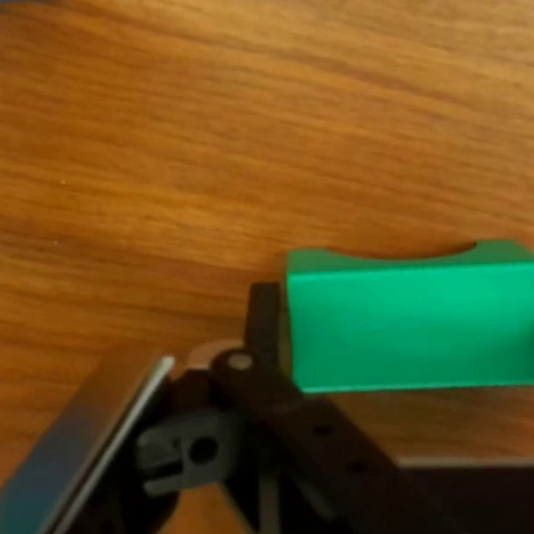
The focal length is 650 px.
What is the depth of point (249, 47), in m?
0.17
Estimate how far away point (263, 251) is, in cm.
17.5
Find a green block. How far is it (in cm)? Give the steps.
Pixel: (420, 332)
Edge pixels: (416, 259), (421, 389)
Apparent size = sqrt((421 - 416)^2 + (389 - 259)^2) = 130 px
True size: about 3.1 cm
Distance from the camera = focal length * true size / apparent size = 650 * 3.1 / 130 = 15.5 cm
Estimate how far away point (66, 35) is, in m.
0.17
